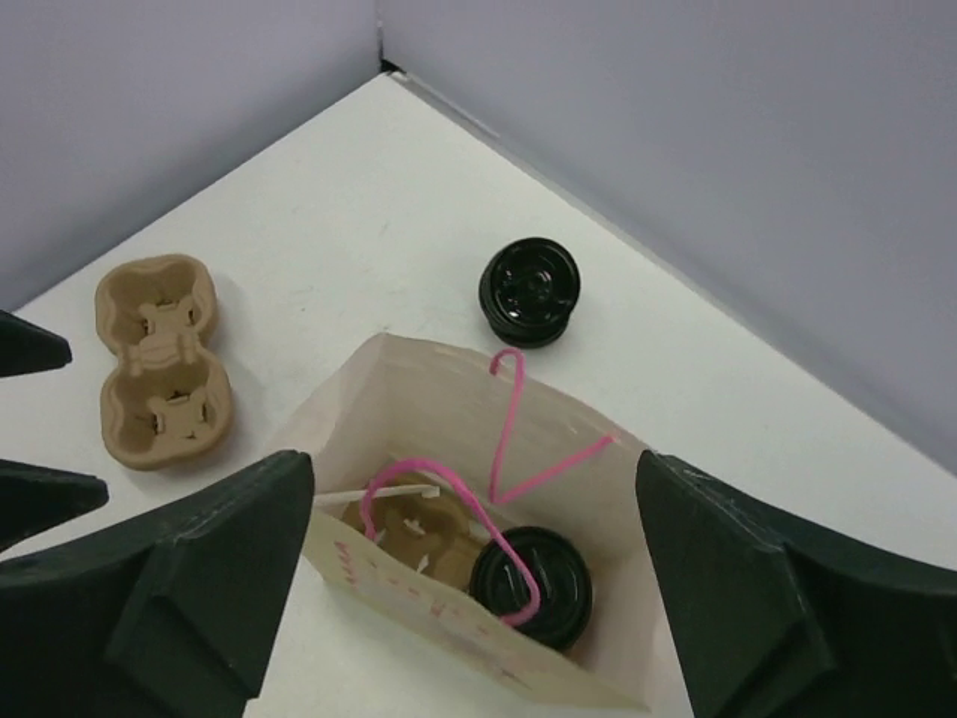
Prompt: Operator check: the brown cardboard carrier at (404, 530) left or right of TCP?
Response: Left

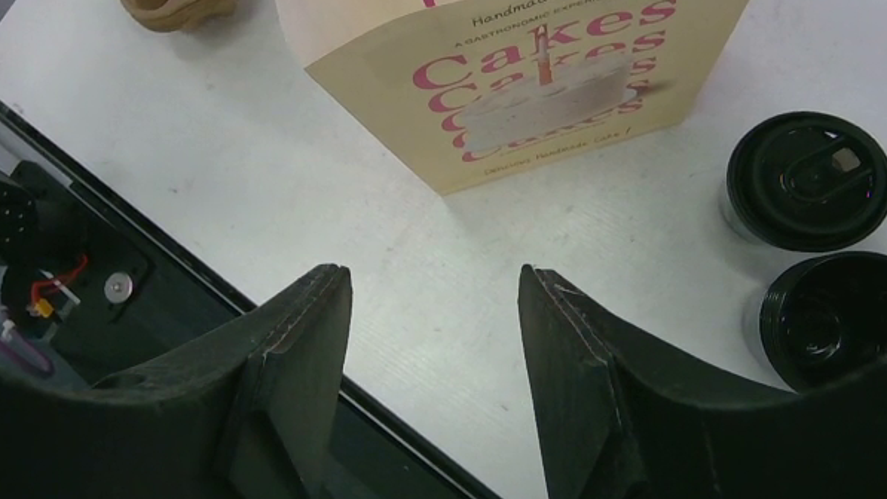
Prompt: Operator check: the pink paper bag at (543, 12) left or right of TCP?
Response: Right

